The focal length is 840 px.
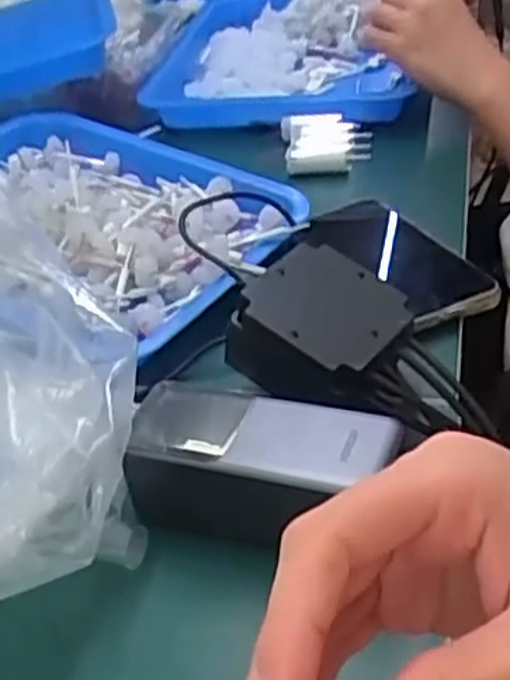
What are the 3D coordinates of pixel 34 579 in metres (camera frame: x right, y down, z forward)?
(-0.094, 0.101, 0.347)

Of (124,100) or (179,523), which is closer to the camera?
(179,523)

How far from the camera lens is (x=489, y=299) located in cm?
52.3

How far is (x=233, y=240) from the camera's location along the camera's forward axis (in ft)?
1.867

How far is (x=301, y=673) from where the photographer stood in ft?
0.525

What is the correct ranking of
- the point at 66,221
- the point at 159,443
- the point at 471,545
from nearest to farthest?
1. the point at 471,545
2. the point at 159,443
3. the point at 66,221

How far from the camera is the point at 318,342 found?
17.05 inches

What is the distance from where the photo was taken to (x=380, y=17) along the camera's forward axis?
75.6 cm

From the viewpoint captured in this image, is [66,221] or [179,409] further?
[66,221]

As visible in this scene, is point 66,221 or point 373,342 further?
point 66,221

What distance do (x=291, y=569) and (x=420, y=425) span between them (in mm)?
274

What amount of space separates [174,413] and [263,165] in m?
0.370

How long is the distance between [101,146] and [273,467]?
0.395 meters

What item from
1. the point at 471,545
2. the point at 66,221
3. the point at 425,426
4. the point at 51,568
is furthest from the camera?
the point at 66,221

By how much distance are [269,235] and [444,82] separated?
10.33 inches

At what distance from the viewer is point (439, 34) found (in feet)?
2.276

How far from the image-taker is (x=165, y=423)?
1.315ft

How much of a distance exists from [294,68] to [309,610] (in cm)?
78.5

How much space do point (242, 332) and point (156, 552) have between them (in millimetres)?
128

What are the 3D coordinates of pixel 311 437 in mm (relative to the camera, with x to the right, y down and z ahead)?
(26, 45, 380)

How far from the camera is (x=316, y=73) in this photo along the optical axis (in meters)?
0.872

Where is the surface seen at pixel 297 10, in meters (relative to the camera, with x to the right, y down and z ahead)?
(0.044, -0.333, 0.914)

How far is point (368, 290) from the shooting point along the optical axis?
466mm
